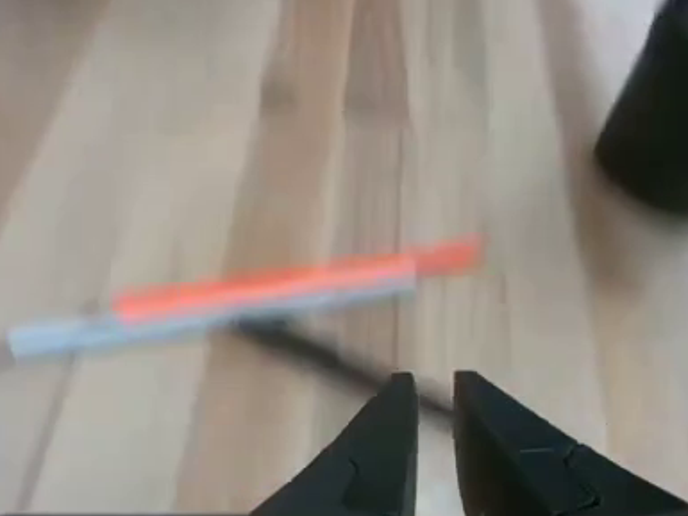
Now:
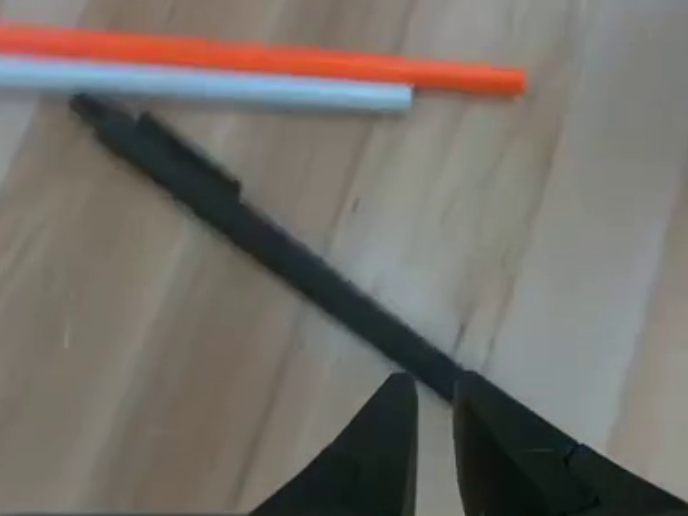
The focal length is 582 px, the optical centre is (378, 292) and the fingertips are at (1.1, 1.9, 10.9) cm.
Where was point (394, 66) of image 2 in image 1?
[399, 260]
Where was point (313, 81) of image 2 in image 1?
[358, 282]
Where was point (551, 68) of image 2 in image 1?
[485, 242]
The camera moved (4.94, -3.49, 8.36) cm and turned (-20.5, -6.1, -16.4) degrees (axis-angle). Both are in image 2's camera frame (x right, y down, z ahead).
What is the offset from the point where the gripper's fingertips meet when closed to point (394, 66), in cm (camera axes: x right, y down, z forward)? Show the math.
Same point in image 1: (399, 260)
Lens distortion: small
Without the rotation = (399, 260) rotated by (20.5, 6.1, 16.4) degrees = (507, 56)
Parallax in x = 507 − 394 = 113 px
Pixels from centre = 507 − 378 = 129 px
Depth = (focal length × move right − pixels from centre × move ahead) / parallax = (582 × 4.94 − 129 × 8.36) / 113 = (2875.08 − 1078.44) / 113 = 1796.64 / 113 = 15.9 cm
Right of the camera = (x − centre x) × depth / focal length = (394 − 378) × 15.9 / 582 = 0.4 cm
Down from the camera = (y − centre y) × depth / focal length = (66 − 292) × 15.9 / 582 = -6.2 cm
Offset = (right, down, depth) − fingertips = (0.4, -6.2, 15.9) − (1.1, 1.9, 10.9) = (-0.7, -8.1, 5.0) cm
Between the fingers? no
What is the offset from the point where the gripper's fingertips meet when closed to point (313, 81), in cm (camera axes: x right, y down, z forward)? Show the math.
Same point in image 1: (358, 282)
Lens distortion: small
Without the rotation = (358, 282) rotated by (20.5, 6.1, 16.4) degrees = (456, 69)
Parallax in x = 456 − 313 = 143 px
Pixels from centre = 456 − 378 = 78 px
Depth = (focal length × move right − pixels from centre × move ahead) / parallax = (582 × 4.94 − 78 × 8.36) / 143 = (2875.08 − 652.08) / 143 = 2223 / 143 = 15.5 cm
Right of the camera = (x − centre x) × depth / focal length = (313 − 378) × 15.5 / 582 = -1.7 cm
Down from the camera = (y − centre y) × depth / focal length = (81 − 292) × 15.5 / 582 = -5.6 cm
Offset = (right, down, depth) − fingertips = (-1.7, -5.6, 15.5) − (1.1, 1.9, 10.9) = (-2.8, -7.5, 4.6) cm
Between the fingers? no
